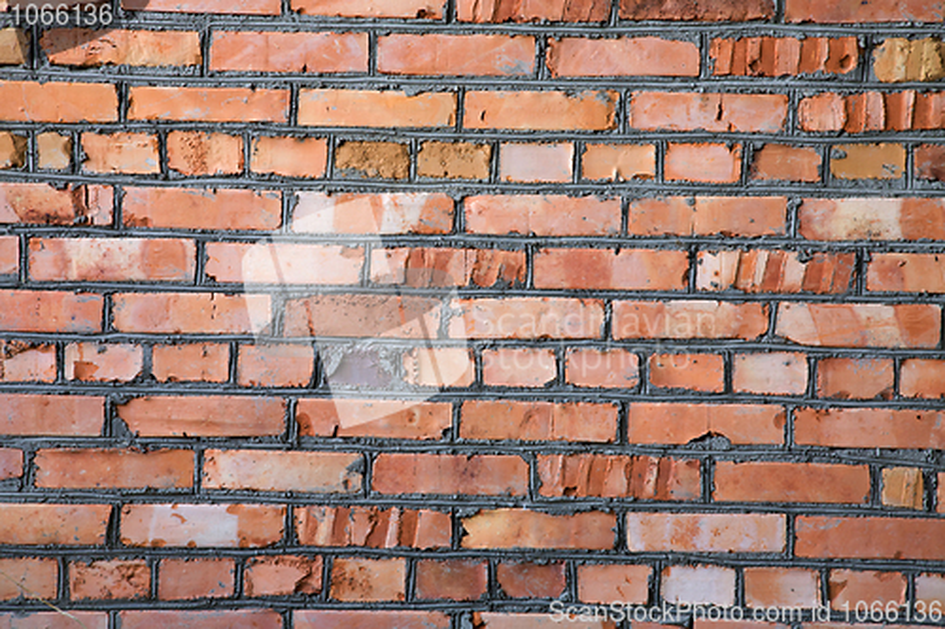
Query: Is the point at <509, 0> in excess of 1 metre from the lens?
Result: no
Query: What's the length of the vector from the point at <785, 8> to the red brick located at <205, 416>?
Result: 1.086 metres
Query: Give me the range from the camera to the orange brick located at <456, 55>.
Result: 0.831 metres
Query: In three-dimensional space, how far apart are the point at <76, 180> and the orange brick located at <456, 55>?
Result: 0.611 metres
Query: Quick sanity check: the point at <76, 180> more than 2 metres out from the camera?
Result: no
